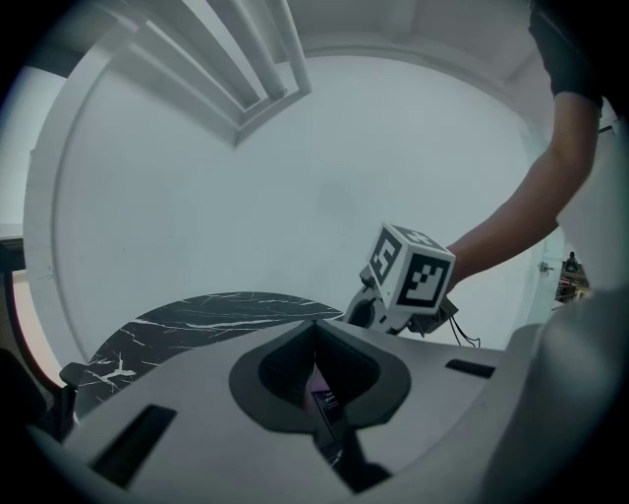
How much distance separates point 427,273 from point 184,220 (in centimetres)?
97.6

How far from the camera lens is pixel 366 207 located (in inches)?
30.69

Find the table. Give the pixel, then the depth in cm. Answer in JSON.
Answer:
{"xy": [197, 314], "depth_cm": 41.0}

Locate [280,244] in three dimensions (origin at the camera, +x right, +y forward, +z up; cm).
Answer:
(-20.6, 89.2, 3.3)

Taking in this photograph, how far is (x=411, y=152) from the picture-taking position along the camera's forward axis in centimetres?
68.0

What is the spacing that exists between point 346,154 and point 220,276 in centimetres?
114.7

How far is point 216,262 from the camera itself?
3.063ft

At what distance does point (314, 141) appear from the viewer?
2.579 feet

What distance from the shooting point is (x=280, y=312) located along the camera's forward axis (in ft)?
1.737

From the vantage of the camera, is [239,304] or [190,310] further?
[239,304]

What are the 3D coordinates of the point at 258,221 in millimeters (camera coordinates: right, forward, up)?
(-353, 904, 179)

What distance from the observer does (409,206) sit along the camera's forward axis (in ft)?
2.396

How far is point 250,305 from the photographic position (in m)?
0.546

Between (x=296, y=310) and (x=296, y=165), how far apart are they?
797 mm

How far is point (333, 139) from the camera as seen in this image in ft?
2.507

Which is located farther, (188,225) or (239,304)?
(188,225)

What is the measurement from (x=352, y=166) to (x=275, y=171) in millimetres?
467
